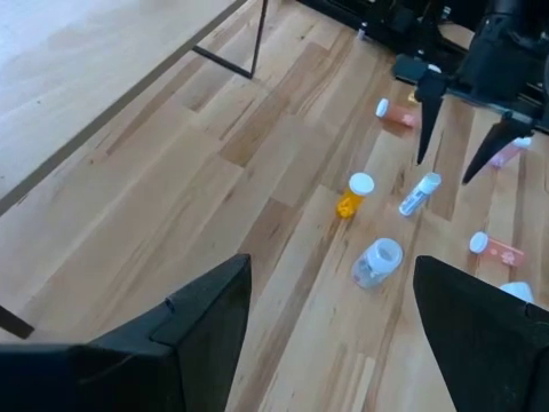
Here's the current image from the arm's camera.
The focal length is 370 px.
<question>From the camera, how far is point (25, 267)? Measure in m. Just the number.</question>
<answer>0.354</answer>
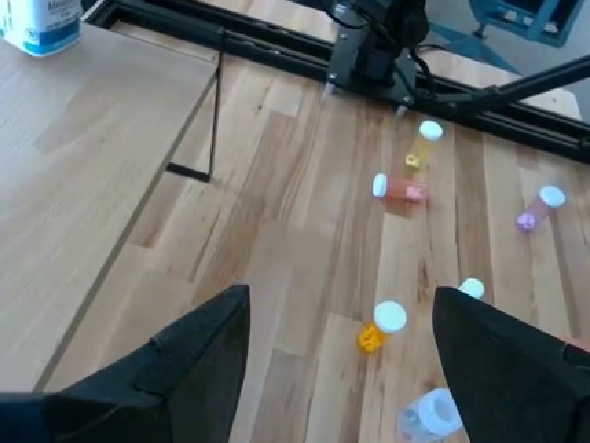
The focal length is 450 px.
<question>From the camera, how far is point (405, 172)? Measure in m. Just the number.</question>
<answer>0.565</answer>
